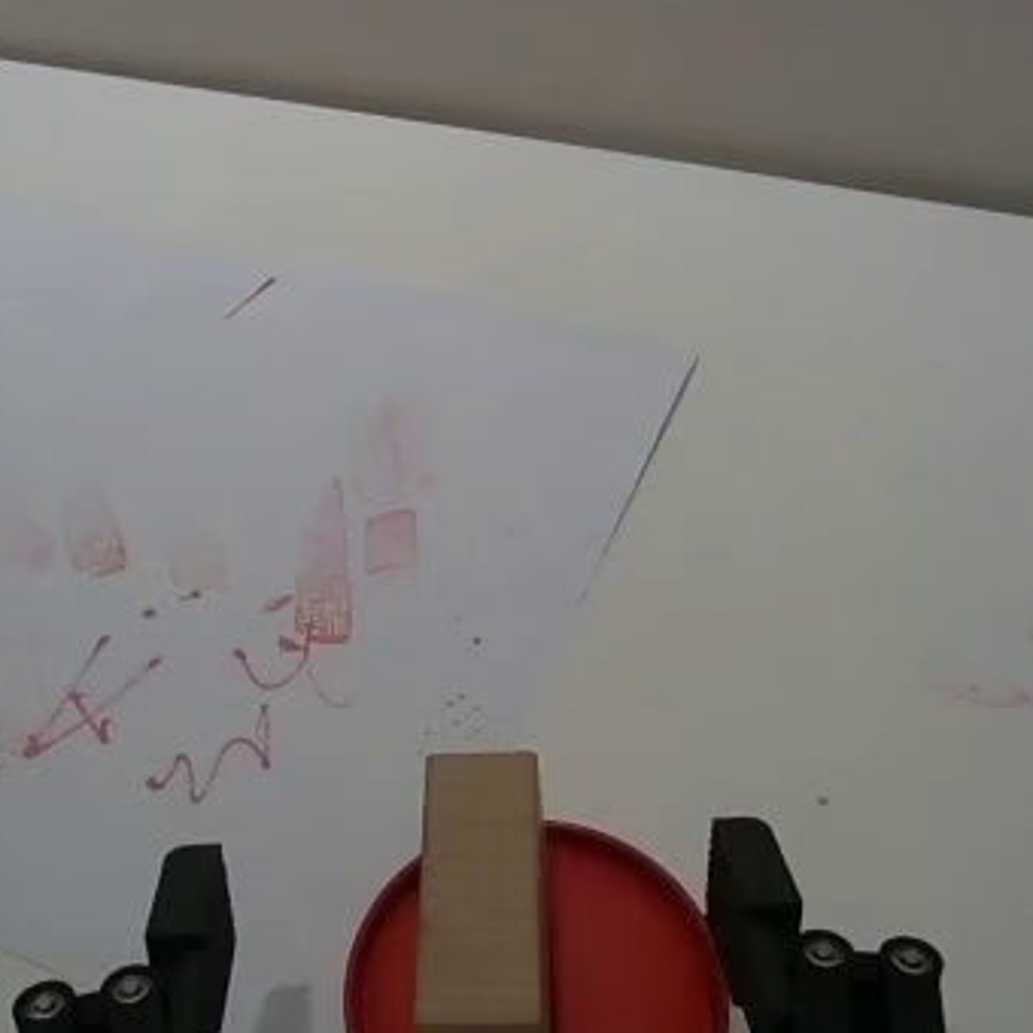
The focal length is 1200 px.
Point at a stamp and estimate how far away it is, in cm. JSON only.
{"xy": [478, 909], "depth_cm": 17.7}
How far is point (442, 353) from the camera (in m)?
0.341
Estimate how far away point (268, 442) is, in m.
0.320
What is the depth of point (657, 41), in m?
0.377
